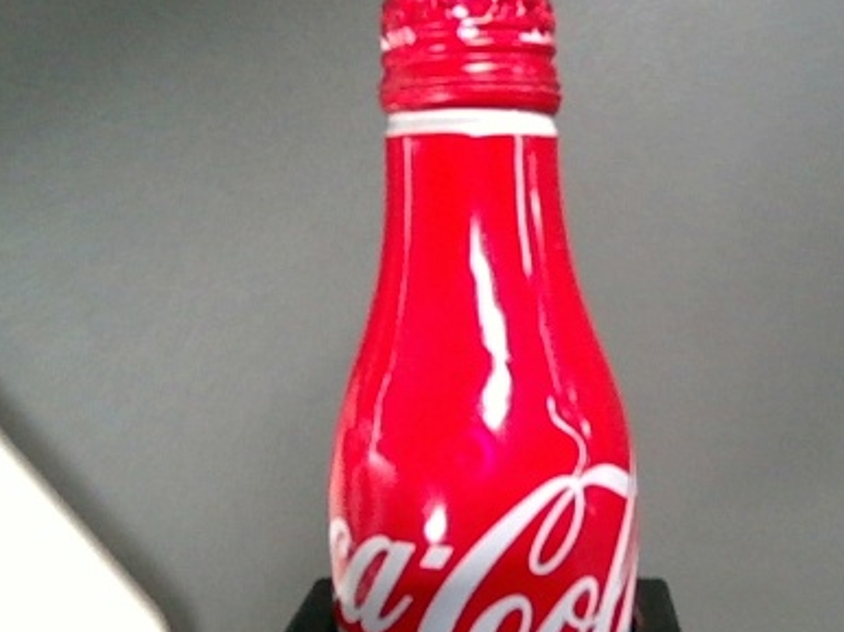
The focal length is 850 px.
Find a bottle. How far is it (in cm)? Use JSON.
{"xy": [482, 484], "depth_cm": 12.0}
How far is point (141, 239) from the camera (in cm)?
34.0
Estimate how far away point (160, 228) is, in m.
0.340
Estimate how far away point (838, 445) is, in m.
0.375
